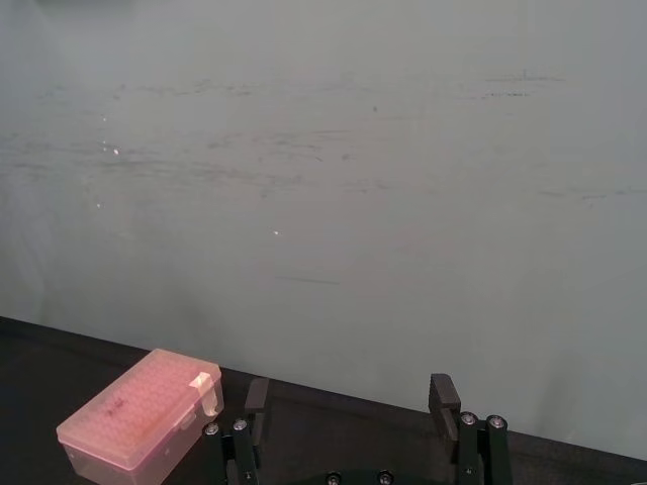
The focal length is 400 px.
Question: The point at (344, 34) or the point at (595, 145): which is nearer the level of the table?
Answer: point at (595, 145)

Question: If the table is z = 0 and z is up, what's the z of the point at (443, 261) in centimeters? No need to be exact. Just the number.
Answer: 3

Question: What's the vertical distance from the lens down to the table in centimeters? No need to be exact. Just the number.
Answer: 32

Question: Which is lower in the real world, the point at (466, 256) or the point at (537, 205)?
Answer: point at (466, 256)

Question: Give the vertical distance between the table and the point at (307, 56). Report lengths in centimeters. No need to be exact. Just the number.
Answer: 33

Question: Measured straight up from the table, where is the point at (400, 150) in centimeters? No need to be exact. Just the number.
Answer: 20

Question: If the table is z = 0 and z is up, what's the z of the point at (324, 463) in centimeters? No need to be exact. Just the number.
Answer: 0

